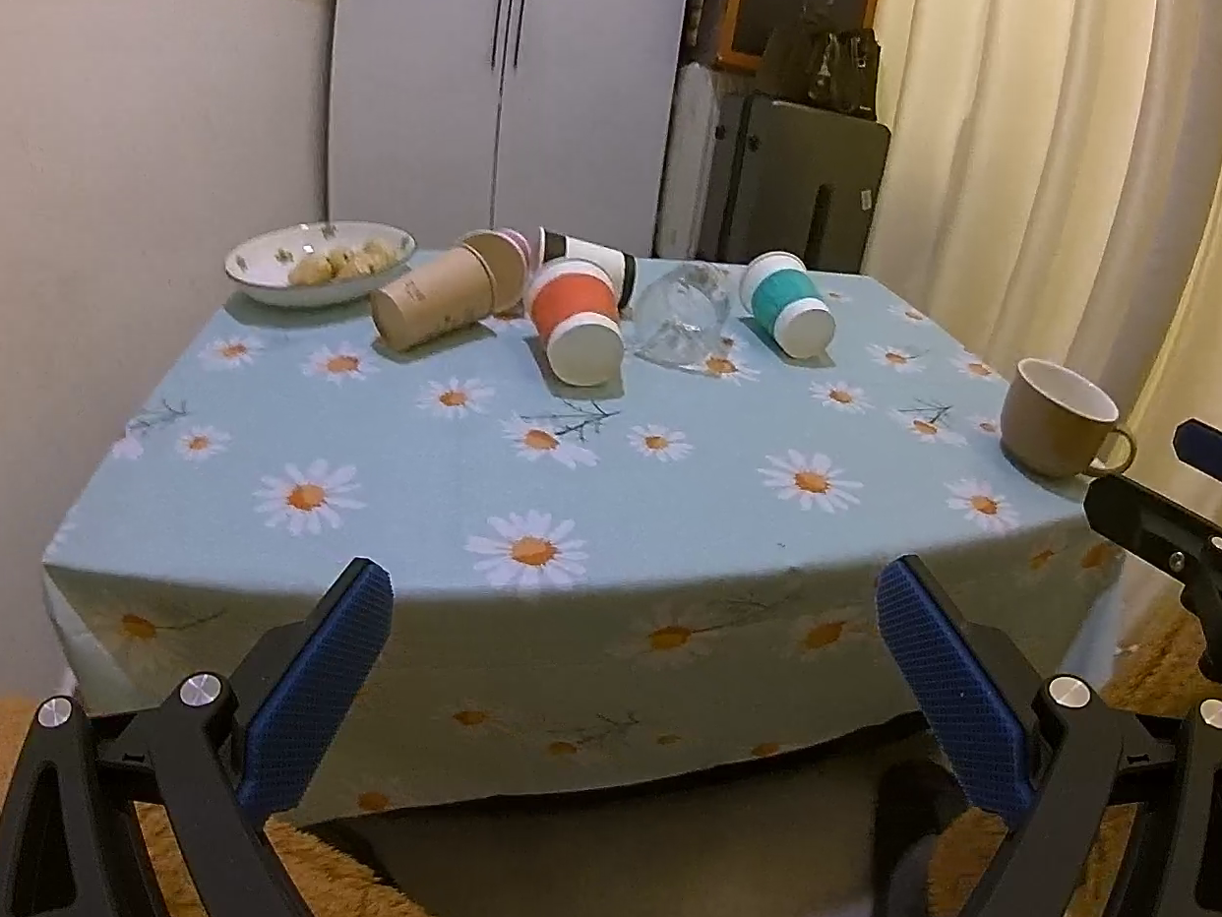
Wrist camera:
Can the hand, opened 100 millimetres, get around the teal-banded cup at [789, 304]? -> Yes
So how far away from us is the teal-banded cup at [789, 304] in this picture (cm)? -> 53.1 centimetres
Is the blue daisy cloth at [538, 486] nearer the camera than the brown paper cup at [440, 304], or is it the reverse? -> The blue daisy cloth
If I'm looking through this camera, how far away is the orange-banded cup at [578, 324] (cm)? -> 42.3 centimetres
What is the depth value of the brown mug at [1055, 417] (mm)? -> 386 millimetres
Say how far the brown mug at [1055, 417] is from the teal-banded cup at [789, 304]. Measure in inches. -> 10.0 inches
